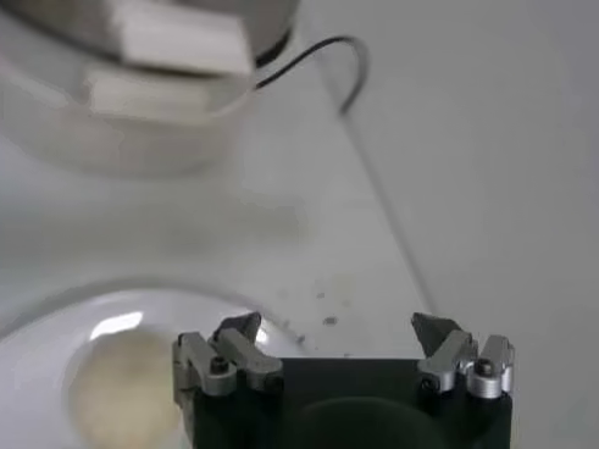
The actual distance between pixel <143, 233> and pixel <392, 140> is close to 34 cm.
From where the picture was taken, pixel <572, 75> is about 37 cm away.
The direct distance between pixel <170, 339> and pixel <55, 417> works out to 9 cm.
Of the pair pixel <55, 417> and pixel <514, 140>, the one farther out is pixel <514, 140>.
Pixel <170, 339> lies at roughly 34 cm from the camera.
